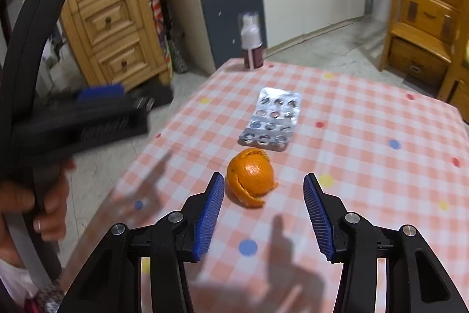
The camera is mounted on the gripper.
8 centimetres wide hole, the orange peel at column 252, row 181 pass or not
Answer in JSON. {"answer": true}
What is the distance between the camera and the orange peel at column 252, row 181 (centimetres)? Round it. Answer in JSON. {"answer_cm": 16}
